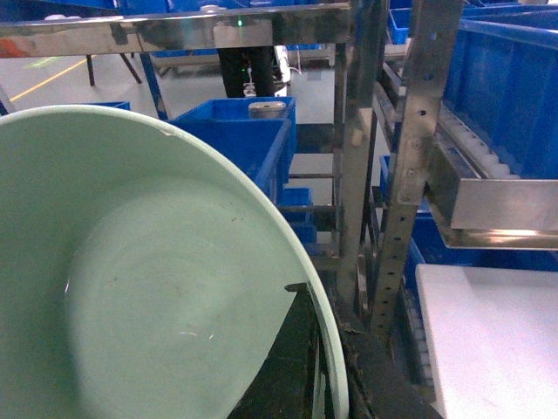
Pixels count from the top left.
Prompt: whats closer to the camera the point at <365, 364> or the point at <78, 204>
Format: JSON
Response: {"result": "point at <365, 364>"}

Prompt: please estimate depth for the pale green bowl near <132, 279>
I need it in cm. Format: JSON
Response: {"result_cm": 11.7}

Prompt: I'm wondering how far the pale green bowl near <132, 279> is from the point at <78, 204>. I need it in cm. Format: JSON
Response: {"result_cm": 2.9}

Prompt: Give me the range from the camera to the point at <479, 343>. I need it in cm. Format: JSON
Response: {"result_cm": 45.8}

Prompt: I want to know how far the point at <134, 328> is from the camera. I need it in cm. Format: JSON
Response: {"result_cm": 11.7}

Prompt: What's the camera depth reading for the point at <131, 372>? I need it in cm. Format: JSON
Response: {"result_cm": 11.7}

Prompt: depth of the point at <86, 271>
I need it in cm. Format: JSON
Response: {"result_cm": 12.0}

